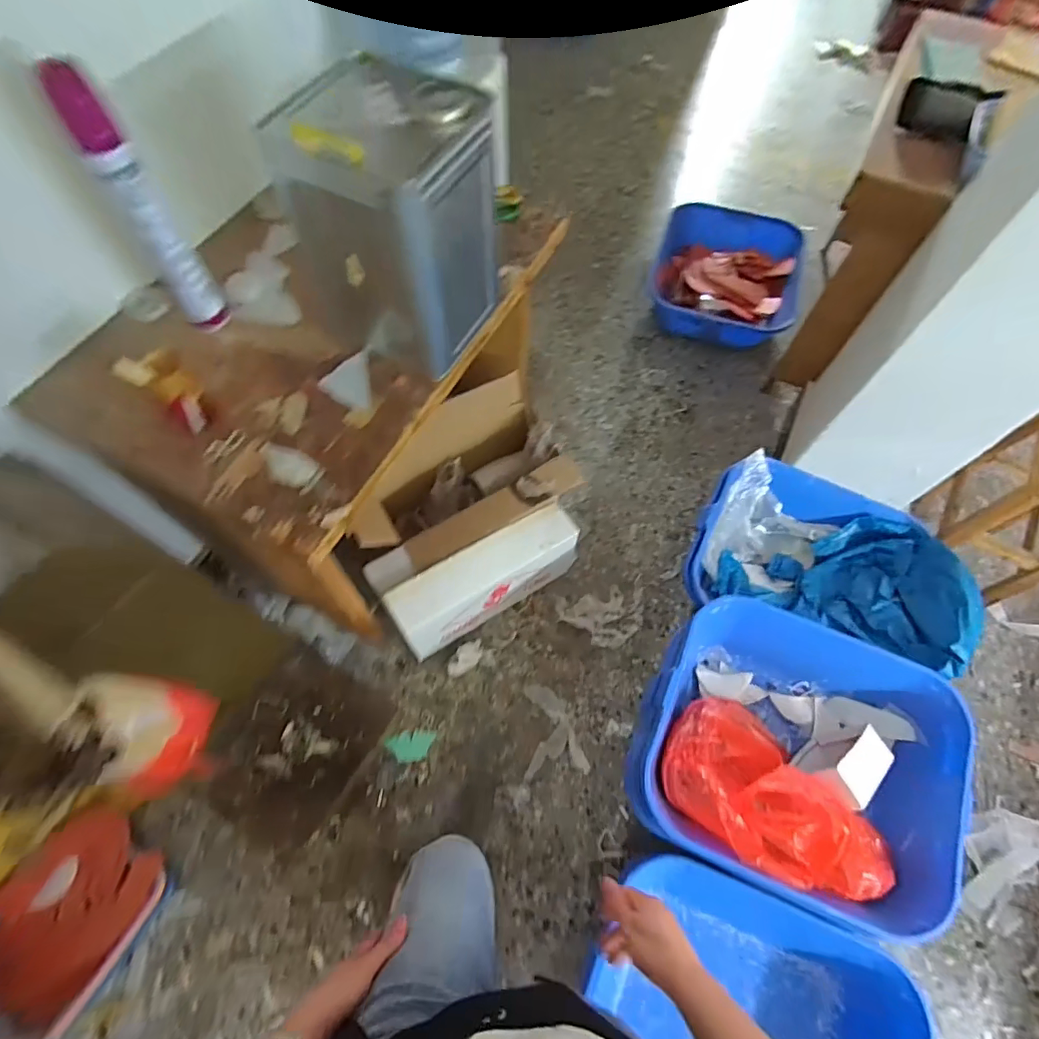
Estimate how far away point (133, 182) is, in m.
0.73
